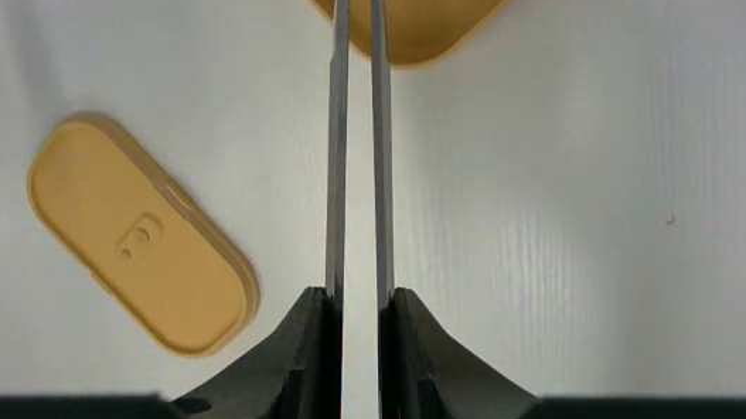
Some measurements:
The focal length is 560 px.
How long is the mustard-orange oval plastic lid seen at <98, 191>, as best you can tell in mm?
184
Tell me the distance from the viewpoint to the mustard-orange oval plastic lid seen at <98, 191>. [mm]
380
